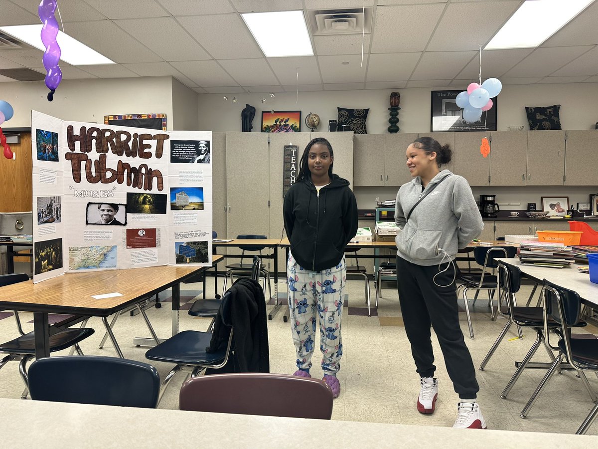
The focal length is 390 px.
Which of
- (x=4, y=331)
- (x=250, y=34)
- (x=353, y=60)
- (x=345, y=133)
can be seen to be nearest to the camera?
(x=4, y=331)

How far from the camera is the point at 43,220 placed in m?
2.34

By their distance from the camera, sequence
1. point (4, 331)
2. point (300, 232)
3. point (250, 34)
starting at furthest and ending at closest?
point (250, 34) → point (4, 331) → point (300, 232)

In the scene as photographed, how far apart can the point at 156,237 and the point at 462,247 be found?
6.93 feet

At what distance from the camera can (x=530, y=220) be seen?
620cm

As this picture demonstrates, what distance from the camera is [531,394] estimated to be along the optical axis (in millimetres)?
2525

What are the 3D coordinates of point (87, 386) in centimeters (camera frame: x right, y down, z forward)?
(-59, 45, 108)

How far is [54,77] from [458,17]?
12.3 ft

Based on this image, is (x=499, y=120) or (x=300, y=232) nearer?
(x=300, y=232)

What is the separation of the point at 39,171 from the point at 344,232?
188 cm

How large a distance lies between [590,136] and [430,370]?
573cm

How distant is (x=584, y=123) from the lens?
20.7 ft

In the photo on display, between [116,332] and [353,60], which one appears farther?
[353,60]

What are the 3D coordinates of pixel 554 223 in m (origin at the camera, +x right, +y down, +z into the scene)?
(4.09, -0.02, 6.20)

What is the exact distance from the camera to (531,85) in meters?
6.41

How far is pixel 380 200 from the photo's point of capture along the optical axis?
22.4 feet

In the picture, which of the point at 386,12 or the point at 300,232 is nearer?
the point at 300,232

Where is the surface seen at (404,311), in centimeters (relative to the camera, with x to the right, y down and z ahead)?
(62, 51, 229)

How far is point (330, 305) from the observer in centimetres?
238

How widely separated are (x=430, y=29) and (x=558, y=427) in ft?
12.8

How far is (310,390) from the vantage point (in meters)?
0.98

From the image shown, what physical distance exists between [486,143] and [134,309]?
5025 mm

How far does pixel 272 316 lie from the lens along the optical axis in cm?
426
